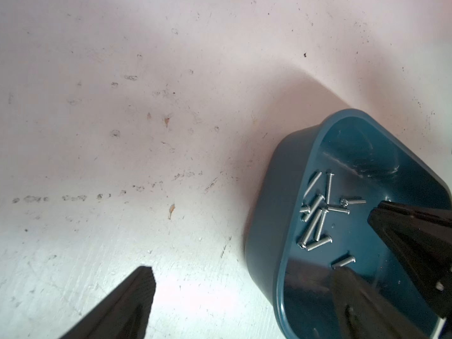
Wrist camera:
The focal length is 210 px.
### From the wrist camera view, how far is the screws at (316, 218) from the fingertips? (Unit: m) Tell me briefly.
The gap between the jaw tips and the screws at (316, 218) is about 0.153 m.

